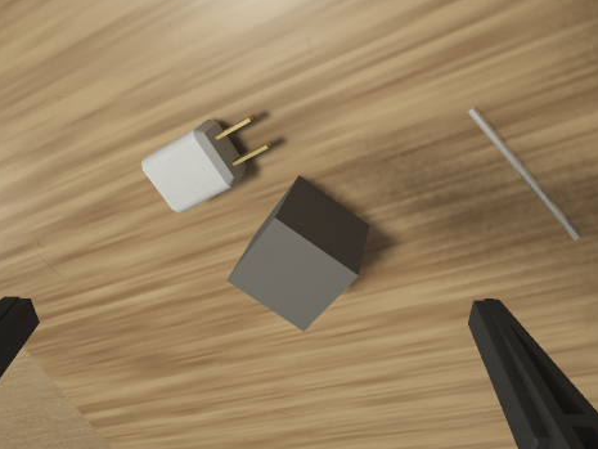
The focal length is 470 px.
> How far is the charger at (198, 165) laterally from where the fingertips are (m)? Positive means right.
-0.036
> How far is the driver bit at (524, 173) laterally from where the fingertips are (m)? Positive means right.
0.094
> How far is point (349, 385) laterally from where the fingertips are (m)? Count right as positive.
0.029
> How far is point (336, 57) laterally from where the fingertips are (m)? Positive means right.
0.020
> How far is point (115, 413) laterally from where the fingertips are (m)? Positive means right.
-0.128
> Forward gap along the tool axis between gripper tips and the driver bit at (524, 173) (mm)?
99
